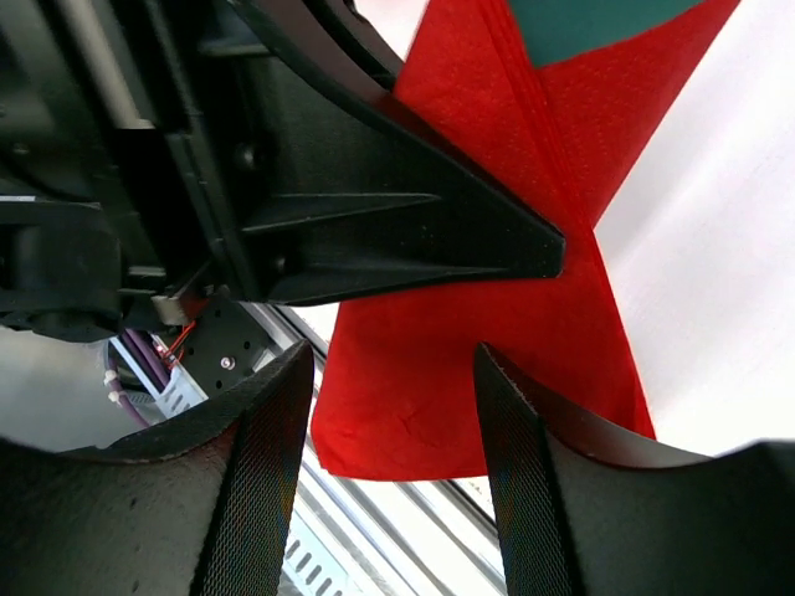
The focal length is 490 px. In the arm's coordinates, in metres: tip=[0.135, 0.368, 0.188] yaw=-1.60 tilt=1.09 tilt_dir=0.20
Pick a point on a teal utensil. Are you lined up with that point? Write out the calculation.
Teal utensil: pixel (584, 25)
Going straight down, the gripper lands at: (398, 357)
Gap right in the picture ≈ 0.062 m
Gap up in the picture ≈ 0.057 m
Picture right, in the arm's axes = (cos(yaw), sin(yaw)) = (cos(-1.60), sin(-1.60)) = (-0.029, -1.000)
Picture up, in the arm's axes = (-sin(yaw), cos(yaw)) = (1.000, -0.029)
Move = gap right × picture right + gap up × picture up = 0.062 × (-0.029, -1.000) + 0.057 × (1.000, -0.029) = (0.055, -0.064) m
Target = tip + move = (0.135, 0.368) + (0.055, -0.064) = (0.190, 0.304) m
Distance to move = √(0.055² + (-0.064)²) = 0.084 m
Lined up (within 0.02 m)? 0.084 ≥ 0.02, so no
